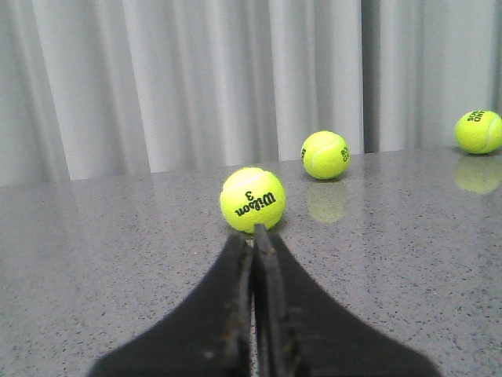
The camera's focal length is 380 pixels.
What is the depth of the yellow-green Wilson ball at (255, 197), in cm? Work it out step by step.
Real span ~ 6.7 cm
Edge pixels: (221, 206), (285, 191)
Span in pixels = sqrt((285 - 221)**2 + (206 - 191)**2) = 66 px
Distance from the camera = focal length * real span / span in pixels = 380 * 6.7 / 66 = 38.6 cm
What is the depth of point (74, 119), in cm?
64.2
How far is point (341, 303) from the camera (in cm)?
27.2
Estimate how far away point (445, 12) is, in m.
0.616
